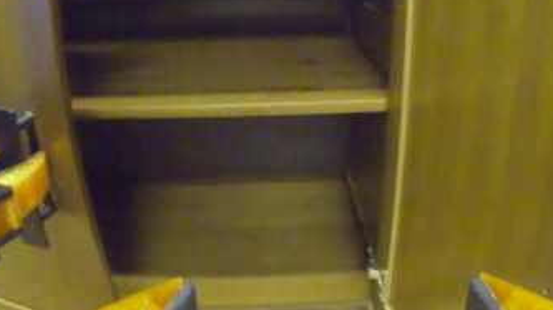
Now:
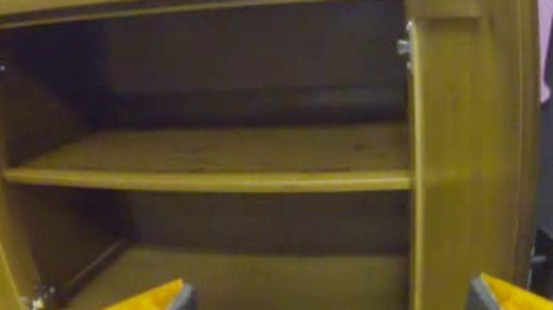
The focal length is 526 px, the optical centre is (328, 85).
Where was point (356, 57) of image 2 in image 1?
out of view
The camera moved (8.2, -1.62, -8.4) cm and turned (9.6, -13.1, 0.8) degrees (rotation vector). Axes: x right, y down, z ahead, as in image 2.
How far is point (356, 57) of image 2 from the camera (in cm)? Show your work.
Same point in image 1: out of view, so can't triangulate
Estimated depth ≈ 91.9 cm
